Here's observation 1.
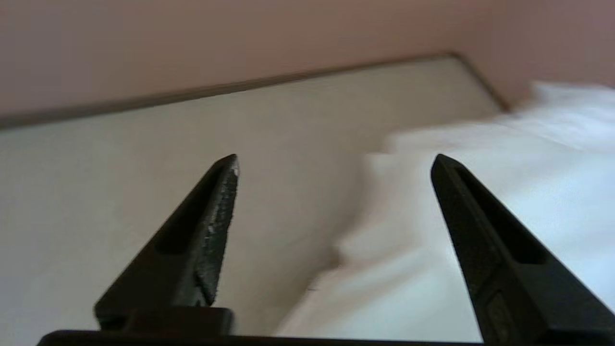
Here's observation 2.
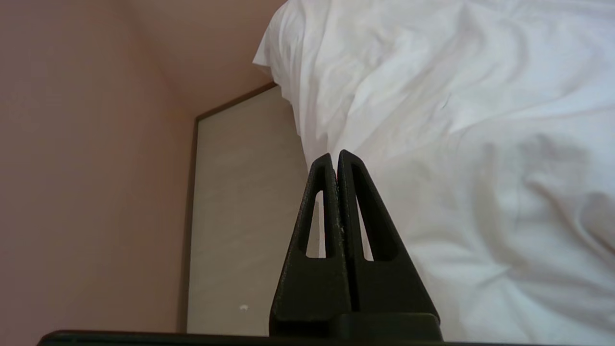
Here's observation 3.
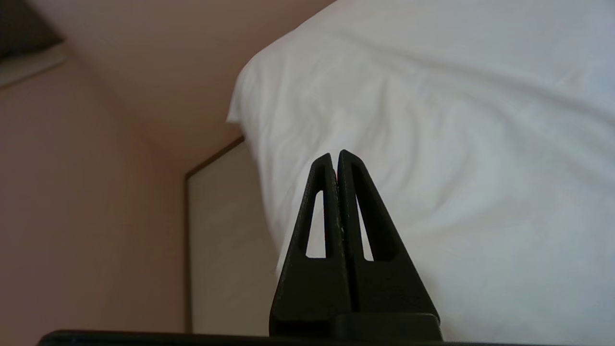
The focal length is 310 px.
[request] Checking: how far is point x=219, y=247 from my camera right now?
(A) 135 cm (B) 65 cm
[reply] A
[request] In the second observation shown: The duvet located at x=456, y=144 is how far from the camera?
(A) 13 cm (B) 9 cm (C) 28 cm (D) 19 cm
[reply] C
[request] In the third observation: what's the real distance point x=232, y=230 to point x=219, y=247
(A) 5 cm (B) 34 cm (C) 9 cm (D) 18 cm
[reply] C
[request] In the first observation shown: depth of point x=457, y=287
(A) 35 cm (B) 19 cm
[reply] A
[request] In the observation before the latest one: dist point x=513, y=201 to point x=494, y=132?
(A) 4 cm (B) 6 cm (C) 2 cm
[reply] B
